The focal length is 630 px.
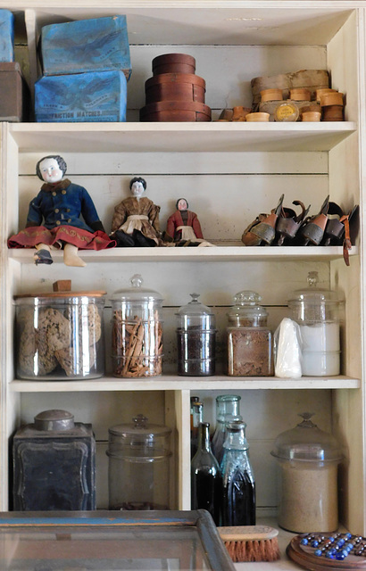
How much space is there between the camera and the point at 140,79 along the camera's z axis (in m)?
1.73

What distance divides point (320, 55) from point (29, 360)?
1138 millimetres

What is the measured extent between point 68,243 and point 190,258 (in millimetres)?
306

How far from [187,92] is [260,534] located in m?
1.03

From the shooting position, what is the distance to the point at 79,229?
1484 mm

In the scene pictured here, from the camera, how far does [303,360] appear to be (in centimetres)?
155

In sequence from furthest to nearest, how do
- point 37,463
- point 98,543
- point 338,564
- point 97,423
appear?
1. point 97,423
2. point 37,463
3. point 338,564
4. point 98,543

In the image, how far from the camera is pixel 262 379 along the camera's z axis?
4.86ft

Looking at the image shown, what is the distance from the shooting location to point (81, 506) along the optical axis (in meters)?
1.42

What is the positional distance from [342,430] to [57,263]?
86 centimetres

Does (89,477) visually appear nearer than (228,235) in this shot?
Yes

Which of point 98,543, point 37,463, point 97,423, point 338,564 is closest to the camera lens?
point 98,543

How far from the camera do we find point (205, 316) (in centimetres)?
158

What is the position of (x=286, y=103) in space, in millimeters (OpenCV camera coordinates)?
(254, -448, 1559)

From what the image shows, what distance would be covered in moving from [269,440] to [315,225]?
60 centimetres

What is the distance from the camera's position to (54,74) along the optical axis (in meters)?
1.53

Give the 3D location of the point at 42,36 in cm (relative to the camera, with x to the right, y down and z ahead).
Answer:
(-34, -60, 153)

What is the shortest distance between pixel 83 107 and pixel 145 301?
49 centimetres

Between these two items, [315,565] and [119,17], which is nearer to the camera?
[315,565]

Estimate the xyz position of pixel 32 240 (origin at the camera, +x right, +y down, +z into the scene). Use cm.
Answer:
(-35, -10, 147)

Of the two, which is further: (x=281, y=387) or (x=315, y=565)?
(x=281, y=387)

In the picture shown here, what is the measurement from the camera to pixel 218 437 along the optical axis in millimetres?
1588

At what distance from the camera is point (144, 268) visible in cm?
171
